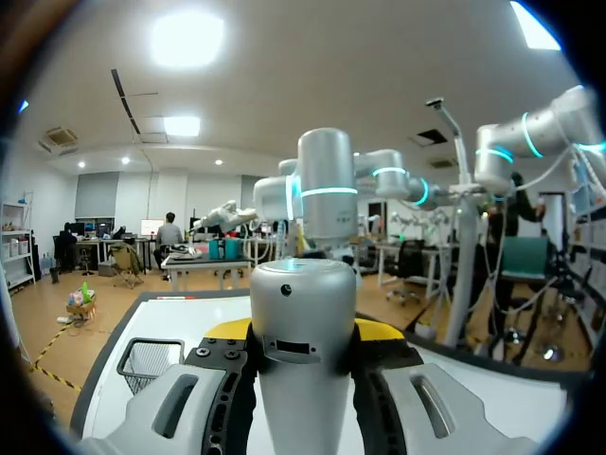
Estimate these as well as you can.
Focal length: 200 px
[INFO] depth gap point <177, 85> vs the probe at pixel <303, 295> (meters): 1.40
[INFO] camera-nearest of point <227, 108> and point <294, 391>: point <294, 391>
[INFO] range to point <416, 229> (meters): 3.58
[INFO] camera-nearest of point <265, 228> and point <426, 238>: point <426, 238>
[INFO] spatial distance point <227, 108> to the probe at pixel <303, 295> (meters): 2.99
